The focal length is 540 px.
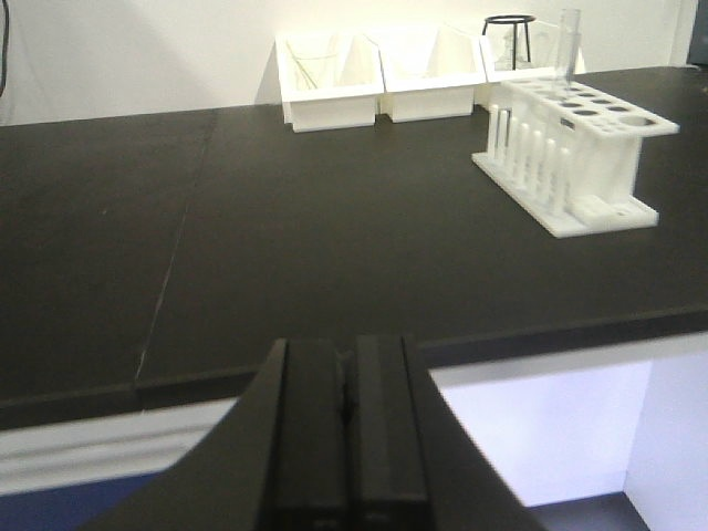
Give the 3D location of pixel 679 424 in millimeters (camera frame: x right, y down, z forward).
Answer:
(558, 301, 888)

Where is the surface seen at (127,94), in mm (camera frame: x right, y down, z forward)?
(-383, -266, 997)

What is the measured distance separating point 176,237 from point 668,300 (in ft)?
1.45

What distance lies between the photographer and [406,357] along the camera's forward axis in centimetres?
10.6

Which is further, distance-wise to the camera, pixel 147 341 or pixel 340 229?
pixel 340 229

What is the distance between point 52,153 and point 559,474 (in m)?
1.06

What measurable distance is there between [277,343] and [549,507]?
1.18m

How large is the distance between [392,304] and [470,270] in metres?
0.08

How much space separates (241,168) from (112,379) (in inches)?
15.72

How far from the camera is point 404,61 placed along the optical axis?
1025 mm

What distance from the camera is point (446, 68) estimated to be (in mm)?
969

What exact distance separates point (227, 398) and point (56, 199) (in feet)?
1.40

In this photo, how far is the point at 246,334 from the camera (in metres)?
0.41

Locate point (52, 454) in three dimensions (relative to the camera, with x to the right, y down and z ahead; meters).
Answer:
(-0.204, 0.153, 0.391)

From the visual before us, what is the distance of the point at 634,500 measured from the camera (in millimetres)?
1044

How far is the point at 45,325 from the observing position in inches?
17.16

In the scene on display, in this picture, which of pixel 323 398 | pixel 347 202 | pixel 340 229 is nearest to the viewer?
pixel 323 398

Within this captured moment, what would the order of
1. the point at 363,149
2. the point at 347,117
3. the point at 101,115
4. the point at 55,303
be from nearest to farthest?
the point at 55,303 → the point at 363,149 → the point at 347,117 → the point at 101,115

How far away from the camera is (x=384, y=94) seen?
846 millimetres

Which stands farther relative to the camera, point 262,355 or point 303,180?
point 303,180

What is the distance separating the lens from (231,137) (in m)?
0.85

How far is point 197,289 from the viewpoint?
0.47 meters

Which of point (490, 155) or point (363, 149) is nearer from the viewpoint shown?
point (490, 155)
